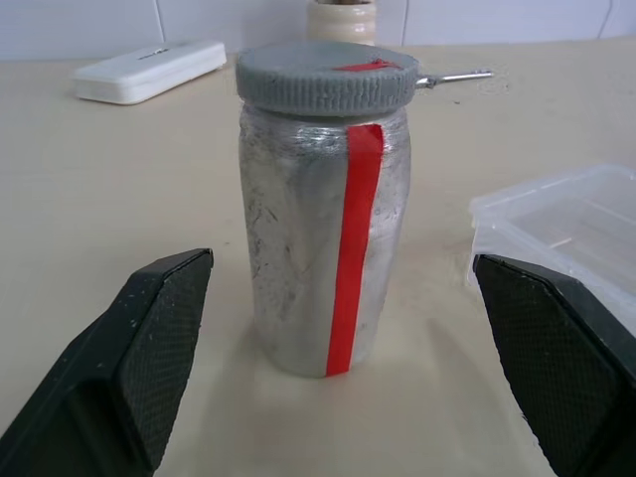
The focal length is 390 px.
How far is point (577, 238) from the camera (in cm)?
21.4
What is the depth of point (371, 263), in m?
0.118
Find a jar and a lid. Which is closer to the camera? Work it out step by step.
Jar: pixel (324, 239), depth ≈ 10.9 cm
Lid: pixel (326, 78), depth ≈ 8.8 cm
Comparison: 8.8 < 10.9
Closer: lid
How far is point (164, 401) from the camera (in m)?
0.071
